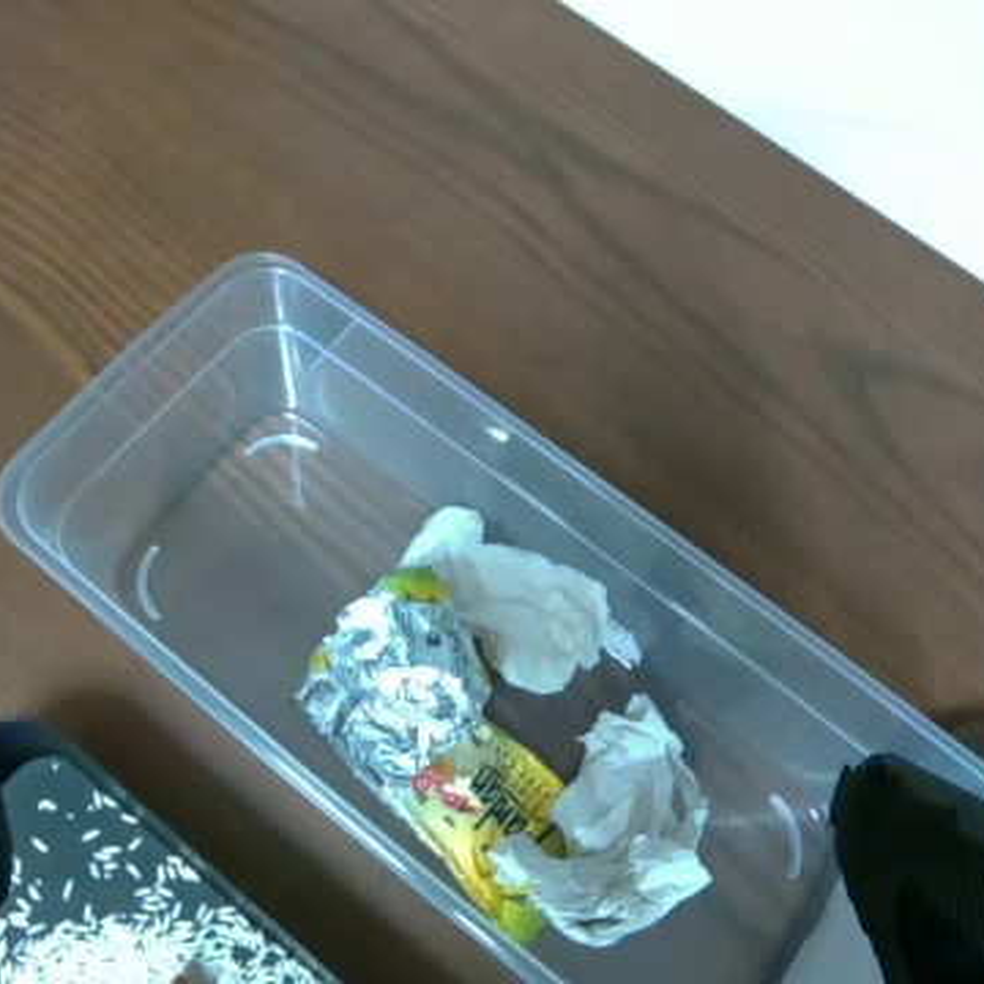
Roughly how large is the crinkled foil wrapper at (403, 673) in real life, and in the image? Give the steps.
Physical size ≈ 6.6 cm
Endpoints: (329, 738), (461, 624)
Apparent size = sqrt((461 - 329)^2 + (738 - 624)^2) = 174 px
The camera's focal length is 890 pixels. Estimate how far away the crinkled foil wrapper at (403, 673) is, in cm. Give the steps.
Depth = focal length * physical size / apparent size = 890 * 6.6 / 174 = 33.8 cm
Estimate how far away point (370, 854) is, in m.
0.331
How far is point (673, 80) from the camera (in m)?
0.501
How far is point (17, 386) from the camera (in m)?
0.390
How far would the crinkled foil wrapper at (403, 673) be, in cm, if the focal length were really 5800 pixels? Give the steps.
Depth = focal length * physical size / apparent size = 5800 * 6.6 / 174 = 220.0 cm
